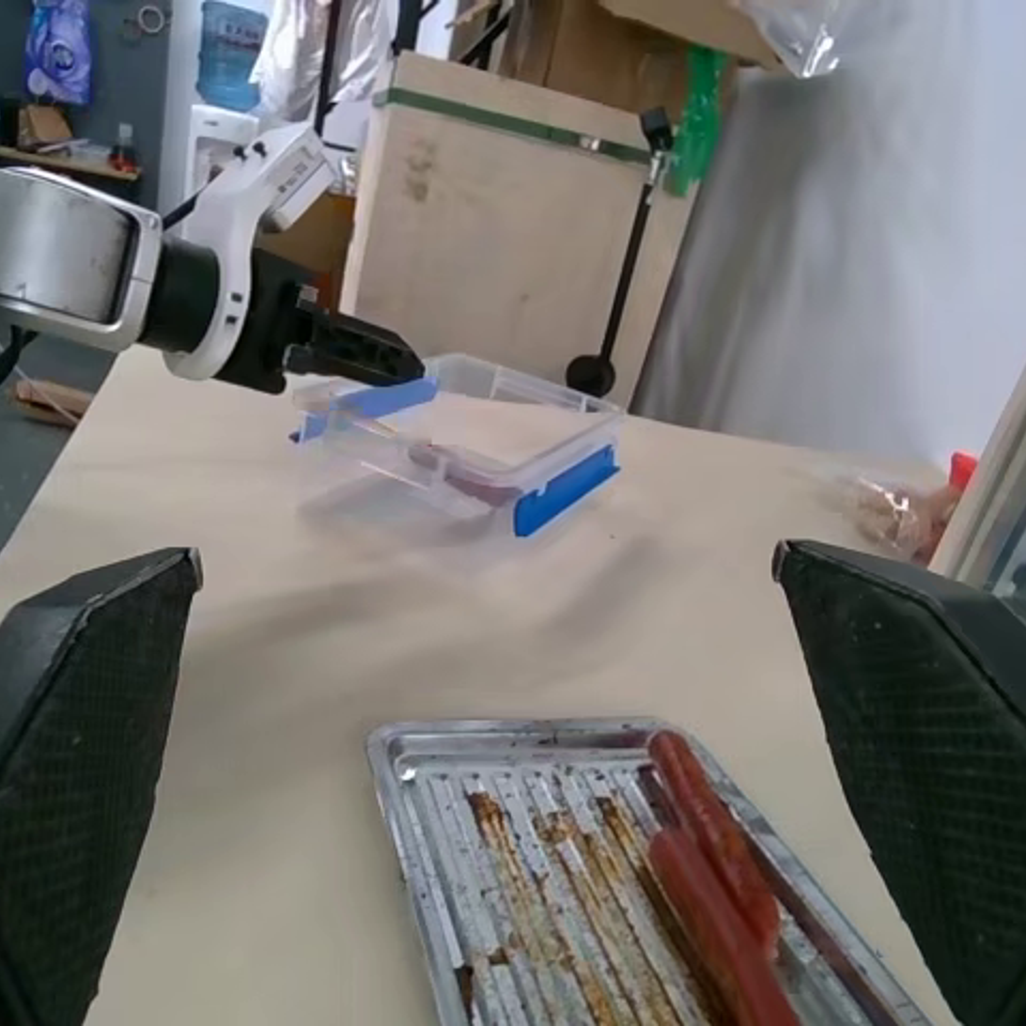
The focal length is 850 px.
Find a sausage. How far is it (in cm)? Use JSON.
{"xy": [710, 920], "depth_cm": 25.3}
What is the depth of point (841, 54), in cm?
107.4
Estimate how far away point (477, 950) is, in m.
0.242
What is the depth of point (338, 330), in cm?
38.9
